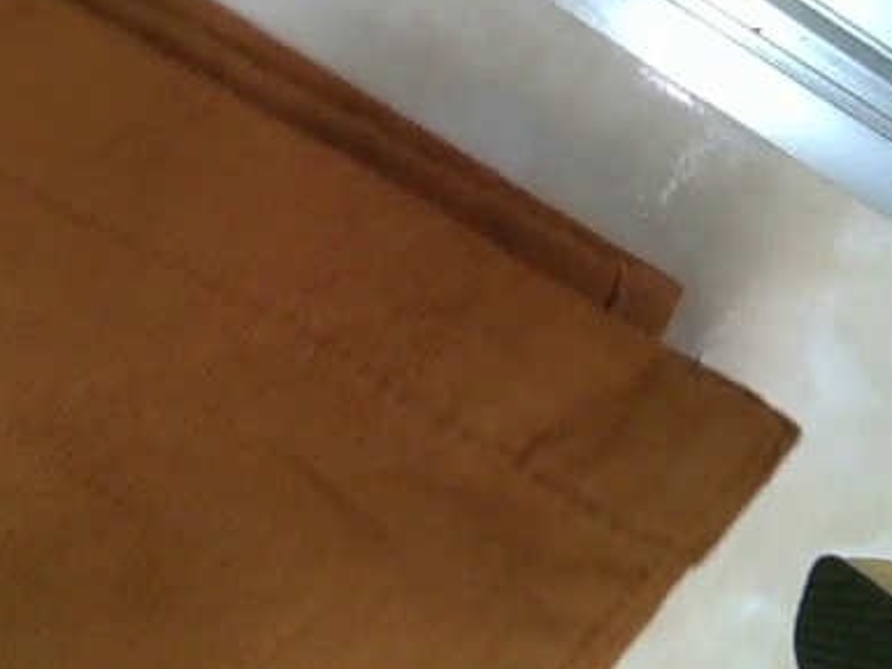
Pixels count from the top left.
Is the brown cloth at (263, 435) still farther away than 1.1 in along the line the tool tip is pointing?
No
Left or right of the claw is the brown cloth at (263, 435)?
Left
